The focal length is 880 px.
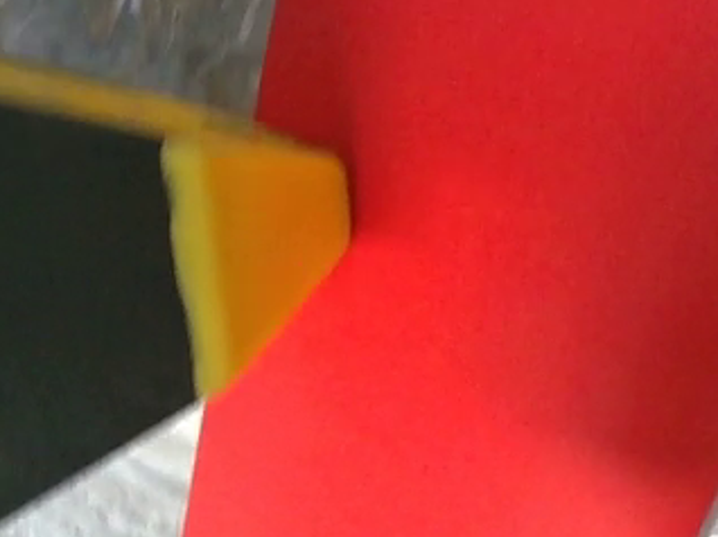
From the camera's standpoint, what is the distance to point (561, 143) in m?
0.120

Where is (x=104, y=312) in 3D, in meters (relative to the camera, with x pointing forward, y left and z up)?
(0.111, 0.031, -0.005)

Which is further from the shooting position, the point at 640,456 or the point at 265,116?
the point at 265,116

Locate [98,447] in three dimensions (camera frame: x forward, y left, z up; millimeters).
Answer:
(116, 33, -23)

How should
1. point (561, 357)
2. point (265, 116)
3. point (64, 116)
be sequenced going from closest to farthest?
point (64, 116) → point (561, 357) → point (265, 116)

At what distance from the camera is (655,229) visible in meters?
0.114

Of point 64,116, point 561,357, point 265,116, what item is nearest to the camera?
point 64,116

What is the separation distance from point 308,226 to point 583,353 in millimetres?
44

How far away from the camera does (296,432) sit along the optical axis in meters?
0.160

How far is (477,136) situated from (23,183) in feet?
0.202

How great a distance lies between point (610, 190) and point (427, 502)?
0.061m

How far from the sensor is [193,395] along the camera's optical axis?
0.119m

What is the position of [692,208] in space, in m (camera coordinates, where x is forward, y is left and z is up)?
(0.111, -0.043, 0.008)

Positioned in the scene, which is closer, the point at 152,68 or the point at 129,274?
the point at 129,274

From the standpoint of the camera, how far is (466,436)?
13.8 cm

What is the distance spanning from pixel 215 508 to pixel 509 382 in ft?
0.242

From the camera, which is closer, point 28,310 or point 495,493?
point 28,310

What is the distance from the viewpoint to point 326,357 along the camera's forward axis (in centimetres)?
15.3

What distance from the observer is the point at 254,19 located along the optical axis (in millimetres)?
150

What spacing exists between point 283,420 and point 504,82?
0.074 metres

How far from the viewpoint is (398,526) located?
150mm

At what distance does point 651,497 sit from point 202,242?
0.070 meters

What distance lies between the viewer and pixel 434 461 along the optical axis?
0.143 m
